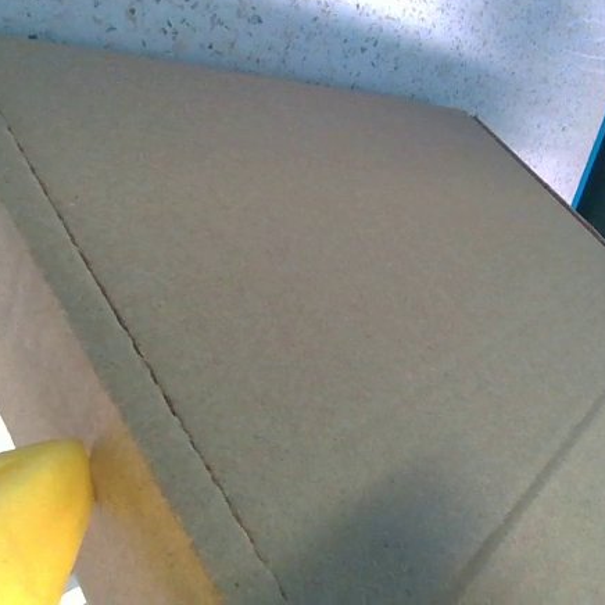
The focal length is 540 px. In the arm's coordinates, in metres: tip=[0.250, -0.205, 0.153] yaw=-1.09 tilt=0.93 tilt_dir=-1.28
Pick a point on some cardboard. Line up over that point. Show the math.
Cardboard: at (322, 328)
Spot straight below the gripper: (324, 447)
Gap right in the picture ≈ 0.024 m
Gap up in the picture ≈ 0.000 m
Picture right, in the arm's axes = (cos(yaw), sin(yaw)) = (cos(-1.09), sin(-1.09)) = (0.462, -0.887)
Picture up, in the arm's axes = (-sin(yaw), cos(yaw)) = (0.887, 0.462)
Move = gap right · picture right + gap up · picture up = 0.024 · (0.462, -0.887) + 0.000 · (0.887, 0.462) = (0.011, -0.021) m
Target = tip + move = (0.250, -0.205) + (0.011, -0.021) = (0.261, -0.226) m
Distance to move = √(0.011² + (-0.021)²) = 0.024 m
Lined up before the move (within 0.02 m)? 0.024 ≥ 0.02, so no
